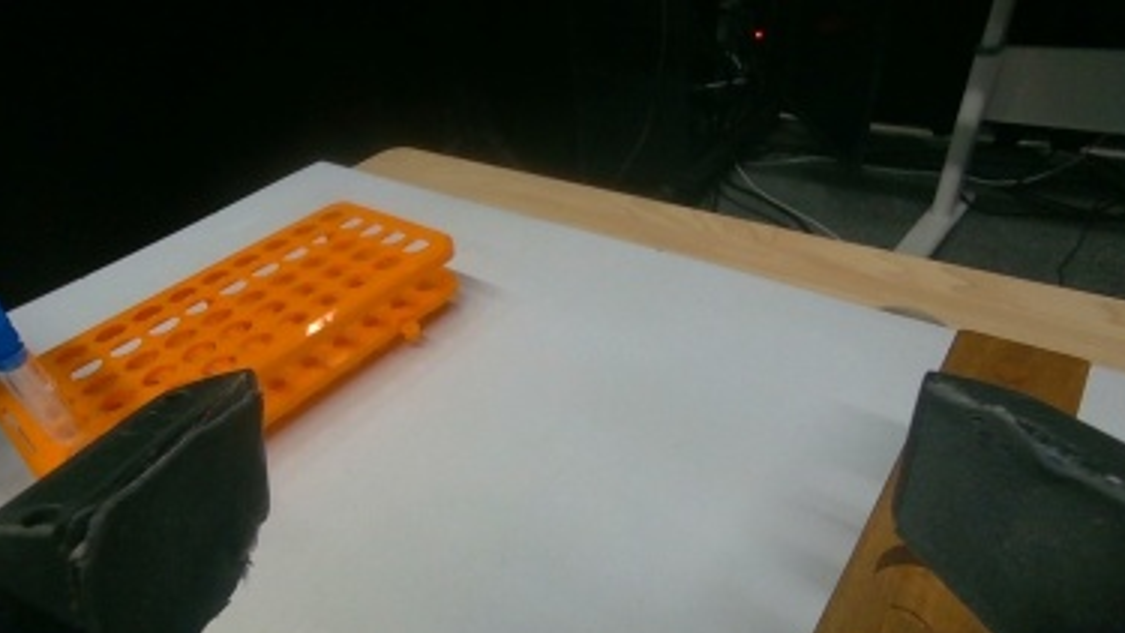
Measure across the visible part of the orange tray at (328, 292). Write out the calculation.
Actual span ≈ 24.1 cm
Opposite edges: (25, 458), (448, 238)
Span in pixels = √((448 - 25)² + (458 - 238)²) = 477 px
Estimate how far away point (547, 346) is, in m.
0.379
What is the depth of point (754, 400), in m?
0.321
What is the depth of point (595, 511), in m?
0.284
